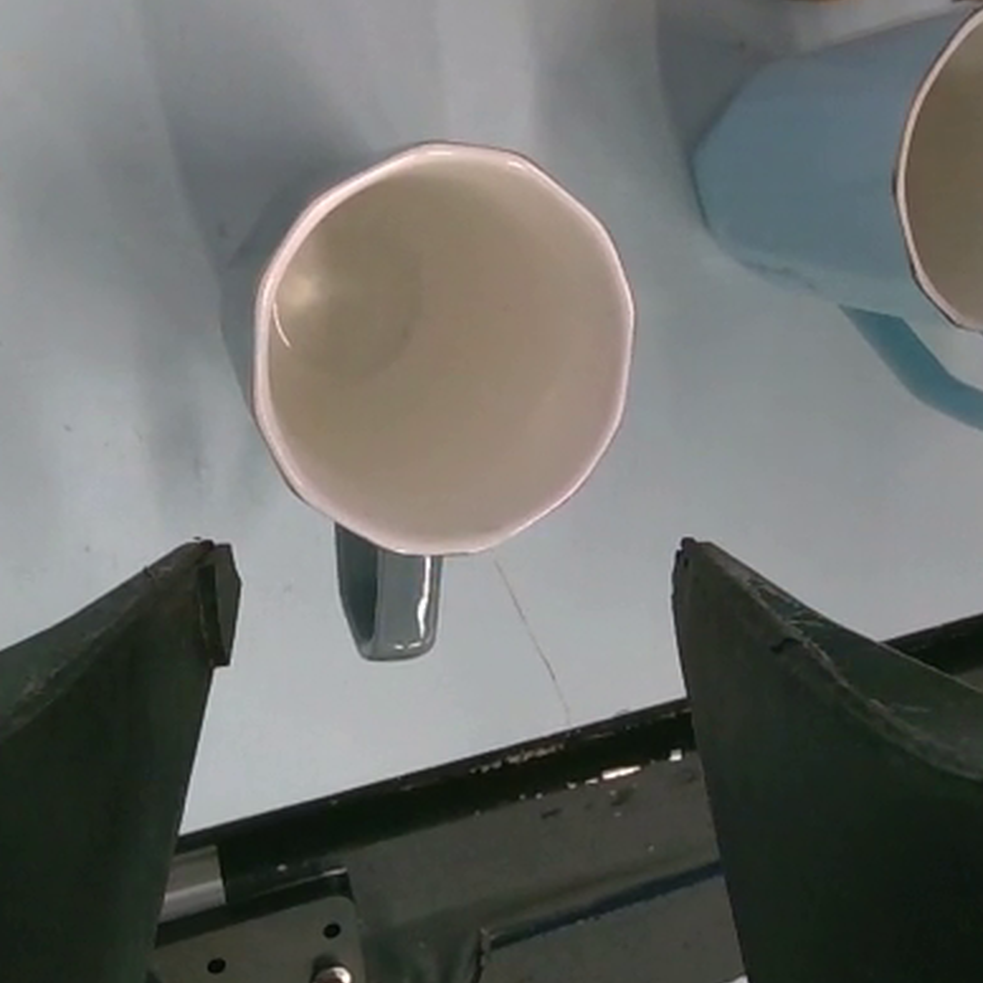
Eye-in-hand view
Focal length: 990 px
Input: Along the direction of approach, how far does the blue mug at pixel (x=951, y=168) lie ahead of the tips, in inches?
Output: 6.5 in.
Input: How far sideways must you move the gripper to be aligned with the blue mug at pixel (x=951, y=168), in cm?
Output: Right 14.8 cm.
